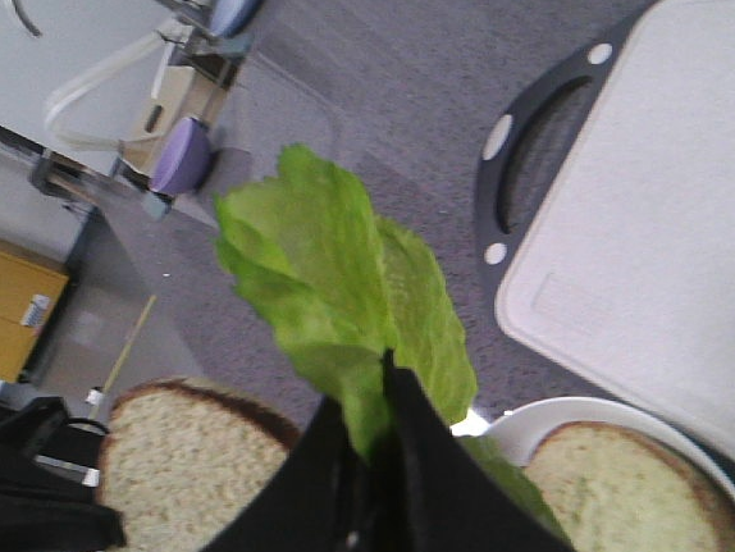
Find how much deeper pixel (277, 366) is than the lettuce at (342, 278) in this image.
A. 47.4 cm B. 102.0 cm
A
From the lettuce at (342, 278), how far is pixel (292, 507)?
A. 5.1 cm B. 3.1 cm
A
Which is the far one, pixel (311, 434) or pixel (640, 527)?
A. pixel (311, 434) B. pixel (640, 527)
B
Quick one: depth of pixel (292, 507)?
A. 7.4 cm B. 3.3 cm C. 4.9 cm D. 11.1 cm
A
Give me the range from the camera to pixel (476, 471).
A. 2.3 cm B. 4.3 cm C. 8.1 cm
C
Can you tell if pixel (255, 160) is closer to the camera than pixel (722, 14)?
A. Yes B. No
B
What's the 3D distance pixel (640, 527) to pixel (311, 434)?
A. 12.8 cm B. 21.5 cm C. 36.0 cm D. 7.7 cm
B
